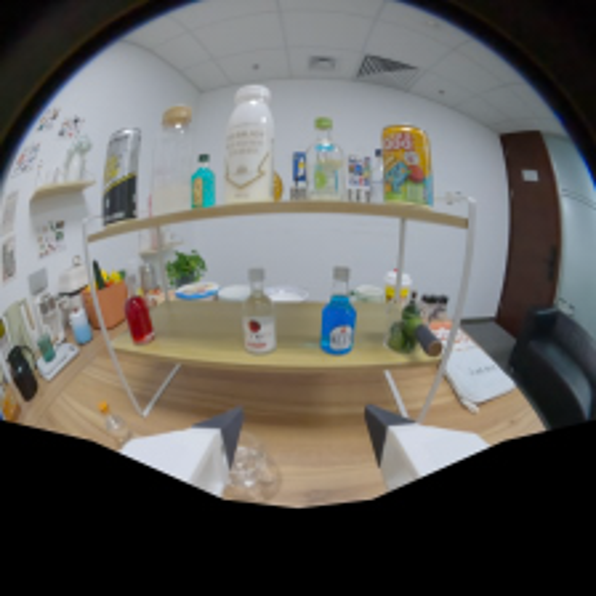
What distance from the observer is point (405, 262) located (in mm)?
2036

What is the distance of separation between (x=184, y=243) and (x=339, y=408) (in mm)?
1953

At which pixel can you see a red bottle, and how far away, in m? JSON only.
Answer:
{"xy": [139, 320], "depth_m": 0.266}

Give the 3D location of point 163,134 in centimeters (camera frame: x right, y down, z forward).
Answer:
(-15.4, -19.0, 17.8)

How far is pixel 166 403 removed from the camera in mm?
366

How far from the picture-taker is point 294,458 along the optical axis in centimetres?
28.1

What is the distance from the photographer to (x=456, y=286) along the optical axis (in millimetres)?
2094

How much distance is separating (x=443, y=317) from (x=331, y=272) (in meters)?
1.45

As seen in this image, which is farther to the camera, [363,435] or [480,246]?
[480,246]

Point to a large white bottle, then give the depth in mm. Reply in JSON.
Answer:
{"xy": [248, 145], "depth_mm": 184}

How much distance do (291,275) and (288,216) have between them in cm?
53.5

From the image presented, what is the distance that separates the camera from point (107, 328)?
0.62 m

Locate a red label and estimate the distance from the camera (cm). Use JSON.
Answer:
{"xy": [259, 325], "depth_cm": 25.4}

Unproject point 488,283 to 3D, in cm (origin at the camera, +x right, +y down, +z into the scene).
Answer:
(226.6, -19.5, 206.6)

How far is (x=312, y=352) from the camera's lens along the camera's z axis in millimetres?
274

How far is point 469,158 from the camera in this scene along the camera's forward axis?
5.205ft

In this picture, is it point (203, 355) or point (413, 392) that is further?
point (413, 392)

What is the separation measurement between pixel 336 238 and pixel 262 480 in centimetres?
197.5

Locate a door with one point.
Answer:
(533, 227)

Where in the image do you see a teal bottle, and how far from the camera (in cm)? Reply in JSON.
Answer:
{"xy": [203, 182], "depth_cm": 30.1}

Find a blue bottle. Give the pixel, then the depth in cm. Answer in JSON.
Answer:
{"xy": [339, 325], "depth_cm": 25.5}

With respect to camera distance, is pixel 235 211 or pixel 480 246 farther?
pixel 480 246

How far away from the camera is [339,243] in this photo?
6.591 feet
